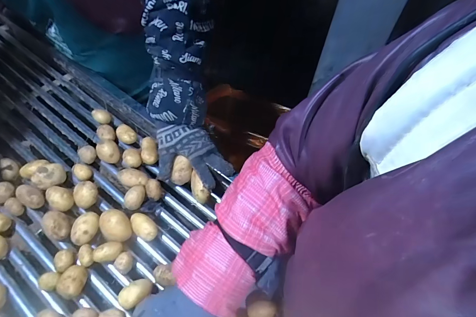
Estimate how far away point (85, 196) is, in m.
0.505
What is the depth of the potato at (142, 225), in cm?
50.3
